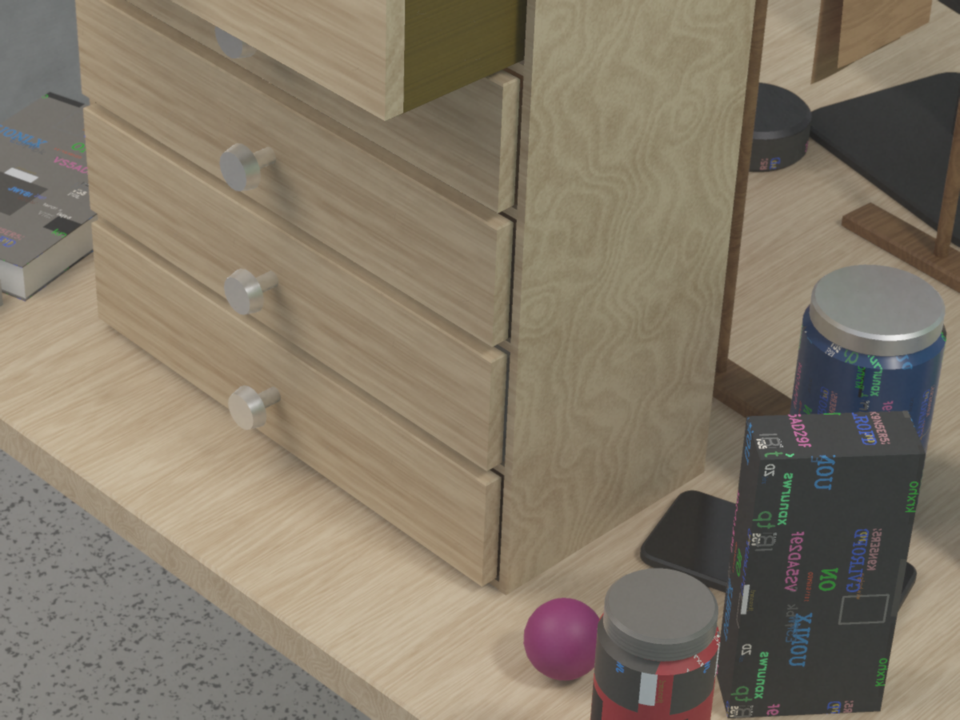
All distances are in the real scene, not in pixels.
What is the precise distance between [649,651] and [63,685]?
115.0 centimetres

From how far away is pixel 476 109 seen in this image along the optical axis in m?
1.243

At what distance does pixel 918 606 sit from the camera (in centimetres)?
142.3

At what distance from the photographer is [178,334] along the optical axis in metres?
1.554

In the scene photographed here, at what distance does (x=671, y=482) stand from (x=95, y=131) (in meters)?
0.425

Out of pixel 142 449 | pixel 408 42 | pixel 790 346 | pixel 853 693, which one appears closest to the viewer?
pixel 408 42

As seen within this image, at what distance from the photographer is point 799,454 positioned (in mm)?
1238

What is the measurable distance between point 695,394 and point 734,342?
0.576 feet

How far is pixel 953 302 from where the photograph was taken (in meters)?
1.686

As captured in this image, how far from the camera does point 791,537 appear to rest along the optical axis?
1267 mm

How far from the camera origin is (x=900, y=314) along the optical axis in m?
1.404

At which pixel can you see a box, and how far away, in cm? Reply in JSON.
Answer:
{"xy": [818, 562], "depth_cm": 127.9}

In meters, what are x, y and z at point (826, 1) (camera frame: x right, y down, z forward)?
(0.214, -0.221, 1.493)

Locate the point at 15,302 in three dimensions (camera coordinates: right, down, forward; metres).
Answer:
(-0.316, -0.039, 1.649)

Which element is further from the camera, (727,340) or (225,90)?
(727,340)

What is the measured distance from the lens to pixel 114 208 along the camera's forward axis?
1551 millimetres

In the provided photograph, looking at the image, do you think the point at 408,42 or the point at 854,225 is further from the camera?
the point at 854,225

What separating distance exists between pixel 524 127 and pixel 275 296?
271mm
